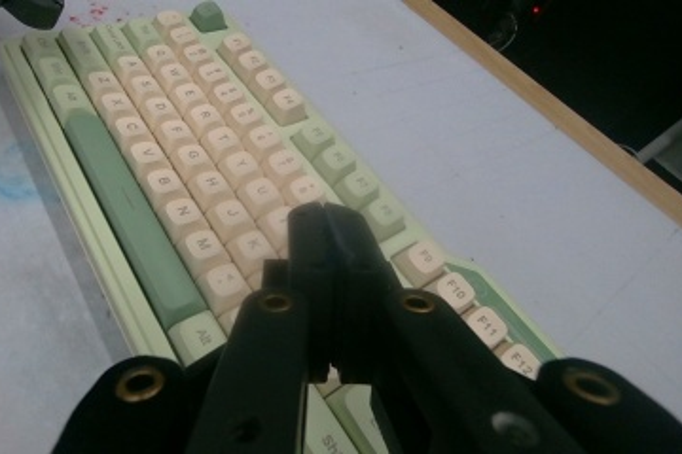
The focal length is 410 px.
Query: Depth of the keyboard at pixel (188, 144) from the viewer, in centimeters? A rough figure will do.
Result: 20 cm
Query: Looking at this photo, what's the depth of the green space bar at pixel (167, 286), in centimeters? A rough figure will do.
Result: 16 cm
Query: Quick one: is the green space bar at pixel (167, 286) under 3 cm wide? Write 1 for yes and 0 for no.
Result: 1
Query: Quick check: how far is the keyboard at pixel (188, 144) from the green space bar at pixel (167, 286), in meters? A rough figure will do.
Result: 0.08 m
